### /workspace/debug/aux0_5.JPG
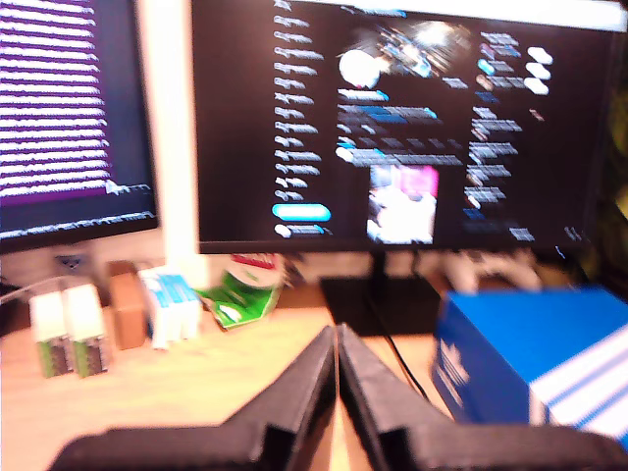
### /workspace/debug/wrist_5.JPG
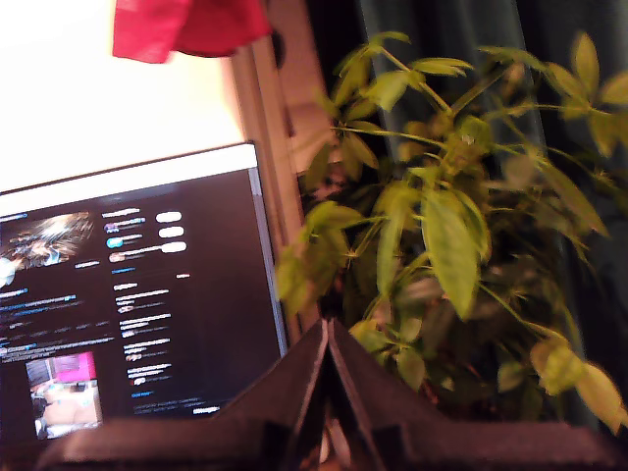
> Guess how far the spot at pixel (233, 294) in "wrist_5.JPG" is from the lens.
Around 52.4 centimetres.
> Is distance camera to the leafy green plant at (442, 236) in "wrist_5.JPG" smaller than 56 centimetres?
yes
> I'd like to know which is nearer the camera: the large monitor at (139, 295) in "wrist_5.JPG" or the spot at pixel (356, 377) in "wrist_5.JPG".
The spot at pixel (356, 377) in "wrist_5.JPG".
